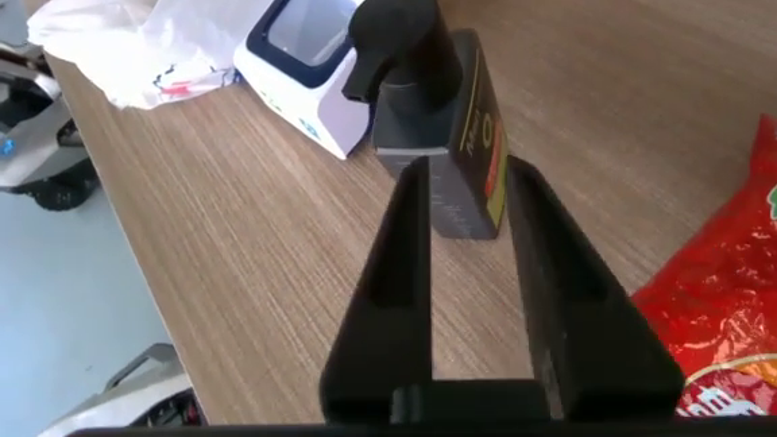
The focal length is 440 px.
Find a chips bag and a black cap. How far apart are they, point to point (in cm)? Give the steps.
Chips bag: at (750, 302), depth ≈ 14.6 cm
Black cap: at (409, 65), depth ≈ 14.0 cm
Offset across the image ≈ 13.7 cm
Depth offset = 14.6 - 14.0 = 0.6 cm
Distance = √(offset across the image² + depth offset²) = √(13.7² + 0.6²) = 13.7 cm
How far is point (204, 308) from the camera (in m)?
0.284
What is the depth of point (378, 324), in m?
0.077
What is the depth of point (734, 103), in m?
0.241
